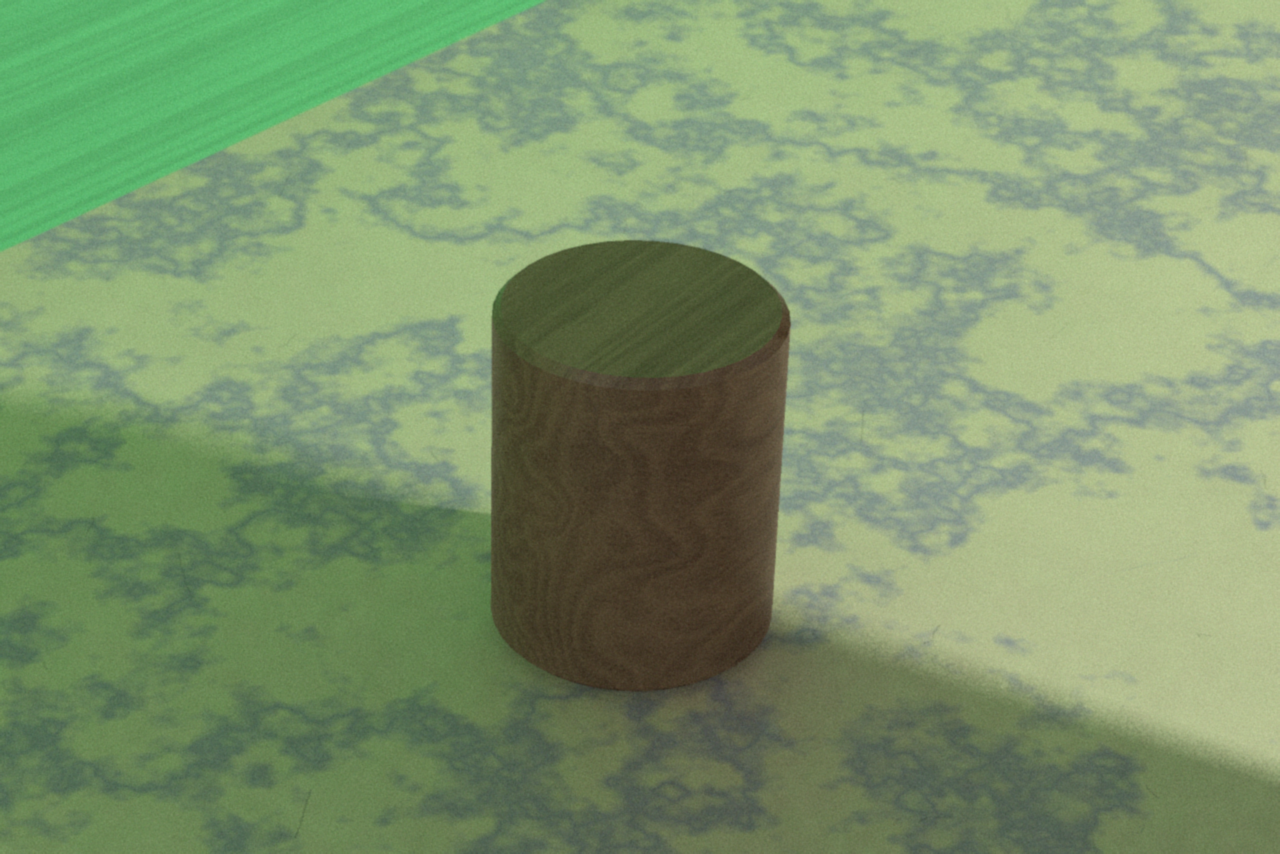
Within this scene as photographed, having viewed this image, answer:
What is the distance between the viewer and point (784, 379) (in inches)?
18.43

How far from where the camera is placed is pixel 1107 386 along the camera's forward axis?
0.569 meters

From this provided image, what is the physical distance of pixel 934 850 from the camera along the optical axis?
448mm

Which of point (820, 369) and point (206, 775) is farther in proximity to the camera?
point (820, 369)

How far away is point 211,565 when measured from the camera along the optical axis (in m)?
0.508

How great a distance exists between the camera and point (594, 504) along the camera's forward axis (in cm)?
46.1

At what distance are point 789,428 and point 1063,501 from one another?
5.4cm

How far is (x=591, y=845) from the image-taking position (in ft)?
1.466

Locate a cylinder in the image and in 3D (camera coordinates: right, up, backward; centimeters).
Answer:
[636,462], at (-0.1, -0.6, -45.6)

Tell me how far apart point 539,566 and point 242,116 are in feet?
0.688

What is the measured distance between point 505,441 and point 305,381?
103mm

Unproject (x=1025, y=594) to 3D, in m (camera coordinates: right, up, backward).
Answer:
(0.067, -0.029, -0.508)

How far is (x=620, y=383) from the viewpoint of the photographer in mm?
449

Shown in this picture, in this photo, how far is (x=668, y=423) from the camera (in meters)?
0.452

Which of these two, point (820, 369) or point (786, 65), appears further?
point (786, 65)

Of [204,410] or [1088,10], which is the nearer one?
[204,410]

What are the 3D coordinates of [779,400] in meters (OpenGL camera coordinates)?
(0.022, 0.004, -0.468)

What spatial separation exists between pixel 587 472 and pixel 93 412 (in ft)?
0.434
